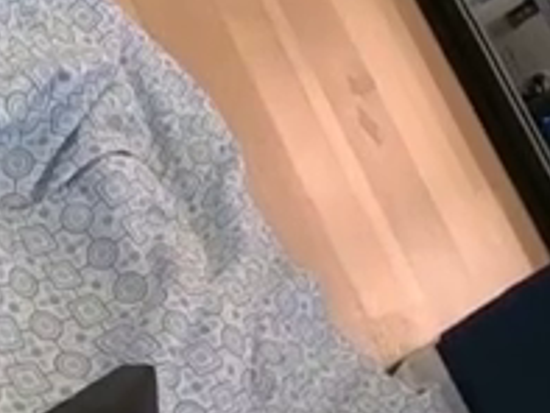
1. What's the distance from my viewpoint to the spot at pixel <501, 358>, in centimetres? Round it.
28 centimetres
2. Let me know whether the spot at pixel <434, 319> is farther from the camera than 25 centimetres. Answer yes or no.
yes
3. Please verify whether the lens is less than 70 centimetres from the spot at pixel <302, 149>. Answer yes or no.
yes
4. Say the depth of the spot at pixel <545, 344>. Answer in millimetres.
268 millimetres
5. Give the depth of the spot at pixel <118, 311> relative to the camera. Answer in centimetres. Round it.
20 centimetres
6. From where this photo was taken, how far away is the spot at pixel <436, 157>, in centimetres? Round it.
43 centimetres
